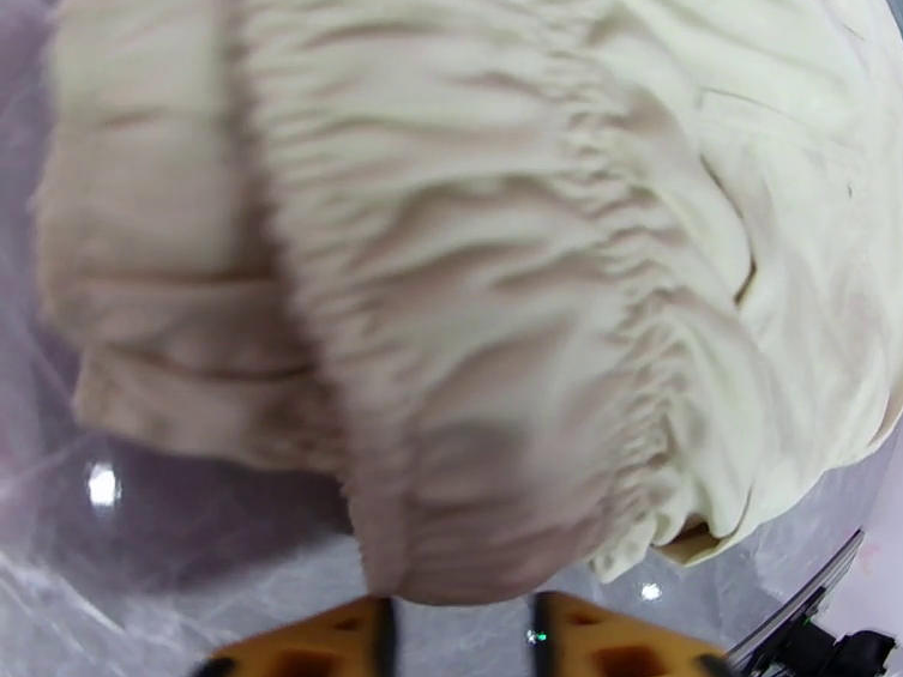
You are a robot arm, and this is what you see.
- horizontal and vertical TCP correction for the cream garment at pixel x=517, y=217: 0.5 cm to the right; 7.0 cm up
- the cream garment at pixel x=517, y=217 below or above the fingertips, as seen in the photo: above
